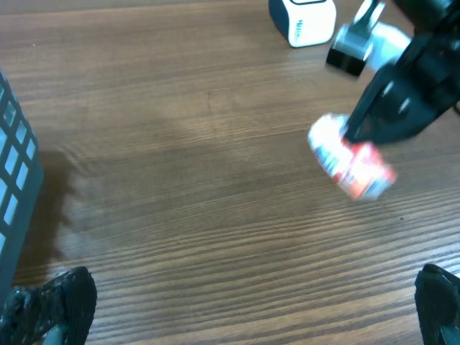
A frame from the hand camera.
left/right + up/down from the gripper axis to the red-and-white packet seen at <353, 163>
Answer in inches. 3.2 inches right and 1.4 inches down
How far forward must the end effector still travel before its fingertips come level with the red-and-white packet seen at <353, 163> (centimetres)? roughly 17.0 centimetres
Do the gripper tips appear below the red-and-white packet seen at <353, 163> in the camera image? yes
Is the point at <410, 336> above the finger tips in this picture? no
